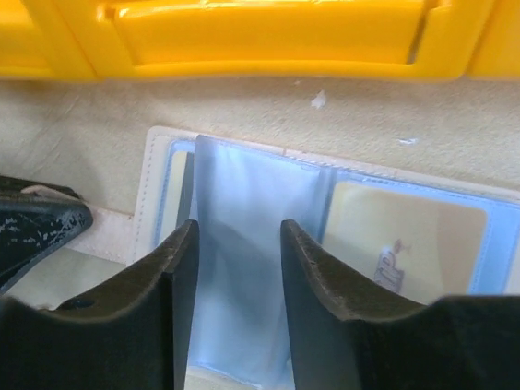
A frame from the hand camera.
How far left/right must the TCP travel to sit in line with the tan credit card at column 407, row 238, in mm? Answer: 65 mm right.
